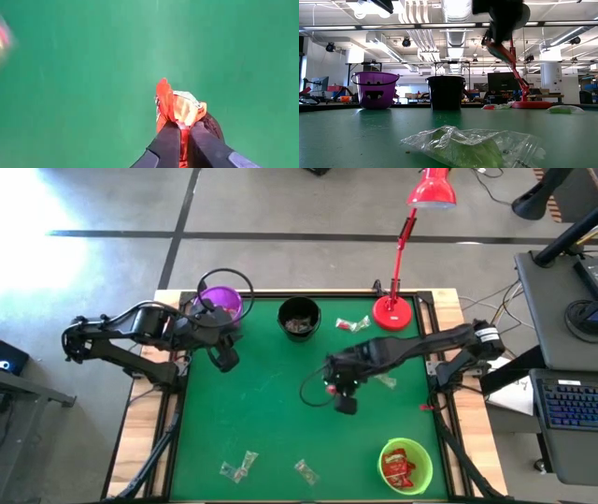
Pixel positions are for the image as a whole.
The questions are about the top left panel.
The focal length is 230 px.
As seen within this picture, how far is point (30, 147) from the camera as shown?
10.85 inches

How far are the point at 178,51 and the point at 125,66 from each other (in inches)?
2.34

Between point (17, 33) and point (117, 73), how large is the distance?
0.127m

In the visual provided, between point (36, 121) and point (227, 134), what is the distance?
0.217 meters

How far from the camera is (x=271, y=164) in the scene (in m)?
0.222

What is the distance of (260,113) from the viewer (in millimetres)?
224

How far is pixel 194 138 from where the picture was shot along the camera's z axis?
8.4cm

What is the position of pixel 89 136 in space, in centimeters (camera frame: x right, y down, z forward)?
(-6.7, 5.9, 26.0)

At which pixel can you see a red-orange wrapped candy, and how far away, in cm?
(178, 113), 10.2 cm

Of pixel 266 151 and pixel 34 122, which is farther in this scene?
pixel 34 122

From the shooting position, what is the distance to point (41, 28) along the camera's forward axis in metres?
0.270

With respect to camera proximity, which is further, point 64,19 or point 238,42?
point 64,19

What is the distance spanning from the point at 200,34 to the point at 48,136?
20.7 cm

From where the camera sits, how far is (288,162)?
0.716ft

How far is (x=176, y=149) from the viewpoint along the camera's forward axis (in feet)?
0.244

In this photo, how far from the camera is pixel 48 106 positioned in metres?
0.270

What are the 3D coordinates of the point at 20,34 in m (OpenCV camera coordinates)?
(-0.148, -0.057, 0.275)
